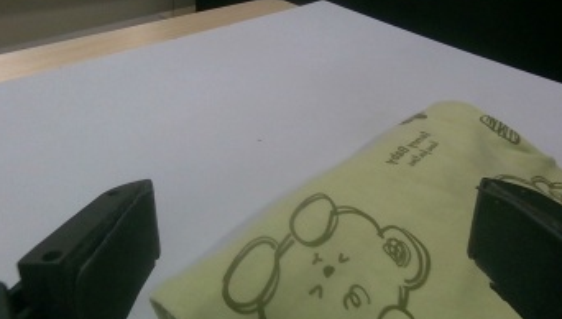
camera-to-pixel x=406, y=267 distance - 15.9 cm
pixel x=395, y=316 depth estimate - 14.3 cm
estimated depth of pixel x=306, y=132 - 28.0 cm
